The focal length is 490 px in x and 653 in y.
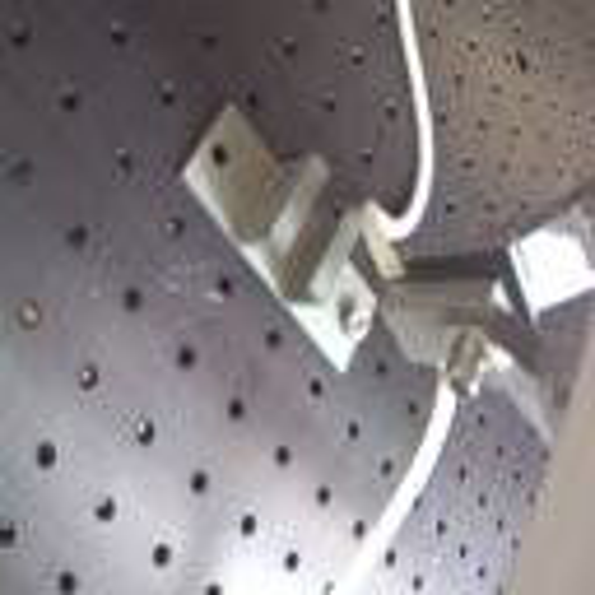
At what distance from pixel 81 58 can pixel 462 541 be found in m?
0.25

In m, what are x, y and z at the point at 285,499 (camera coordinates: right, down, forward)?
(-0.006, 0.059, 0.187)

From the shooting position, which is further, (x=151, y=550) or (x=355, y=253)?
(x=355, y=253)

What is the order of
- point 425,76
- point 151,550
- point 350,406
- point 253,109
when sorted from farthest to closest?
point 425,76, point 350,406, point 253,109, point 151,550

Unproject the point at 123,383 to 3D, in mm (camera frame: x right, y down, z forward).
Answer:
(-59, 21, 155)

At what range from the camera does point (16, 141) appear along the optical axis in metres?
0.14

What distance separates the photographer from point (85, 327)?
0.15m

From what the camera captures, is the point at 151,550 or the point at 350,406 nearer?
the point at 151,550

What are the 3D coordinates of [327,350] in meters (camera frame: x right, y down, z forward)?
(0.010, 0.015, 0.194)

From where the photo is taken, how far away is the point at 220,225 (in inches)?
6.70

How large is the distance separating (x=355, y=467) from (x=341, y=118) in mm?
112

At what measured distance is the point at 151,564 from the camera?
0.16 meters

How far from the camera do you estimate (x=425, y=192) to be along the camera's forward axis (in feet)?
0.72

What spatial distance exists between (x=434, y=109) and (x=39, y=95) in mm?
179

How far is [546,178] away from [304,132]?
18.3 cm

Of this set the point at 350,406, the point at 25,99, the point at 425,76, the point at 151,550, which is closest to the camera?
the point at 25,99

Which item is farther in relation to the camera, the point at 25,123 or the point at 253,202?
the point at 253,202

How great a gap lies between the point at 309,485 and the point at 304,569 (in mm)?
28

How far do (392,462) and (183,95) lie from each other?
5.83 inches

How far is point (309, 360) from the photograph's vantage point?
0.631ft

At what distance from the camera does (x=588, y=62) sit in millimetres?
329

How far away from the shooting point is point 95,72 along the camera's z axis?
14.9 cm

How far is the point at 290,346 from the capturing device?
188mm
